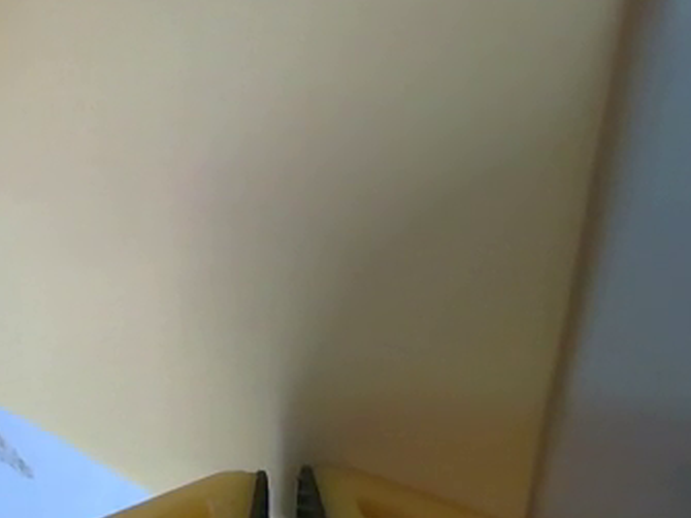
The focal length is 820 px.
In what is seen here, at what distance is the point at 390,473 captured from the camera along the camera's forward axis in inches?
3.42

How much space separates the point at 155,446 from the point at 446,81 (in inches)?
2.66

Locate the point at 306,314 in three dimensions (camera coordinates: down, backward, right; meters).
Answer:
(0.006, -0.087, -0.004)

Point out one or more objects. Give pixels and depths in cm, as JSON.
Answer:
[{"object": "paper", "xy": [293, 100], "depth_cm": 7.9}]

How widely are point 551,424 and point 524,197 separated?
0.068 feet

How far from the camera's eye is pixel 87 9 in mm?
92

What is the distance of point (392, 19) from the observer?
7.0 centimetres

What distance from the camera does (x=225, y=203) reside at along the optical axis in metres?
0.089

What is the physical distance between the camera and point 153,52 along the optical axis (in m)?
0.088

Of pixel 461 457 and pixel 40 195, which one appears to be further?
pixel 40 195

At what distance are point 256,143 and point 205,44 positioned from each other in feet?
0.039

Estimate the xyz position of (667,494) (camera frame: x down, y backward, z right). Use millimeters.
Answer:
(19, -70, 26)

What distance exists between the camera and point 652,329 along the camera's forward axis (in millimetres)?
66

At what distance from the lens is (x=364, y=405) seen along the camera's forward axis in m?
0.086

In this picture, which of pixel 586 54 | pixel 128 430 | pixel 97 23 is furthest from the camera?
pixel 128 430

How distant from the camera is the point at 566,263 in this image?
0.069 m

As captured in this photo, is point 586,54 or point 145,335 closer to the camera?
point 586,54
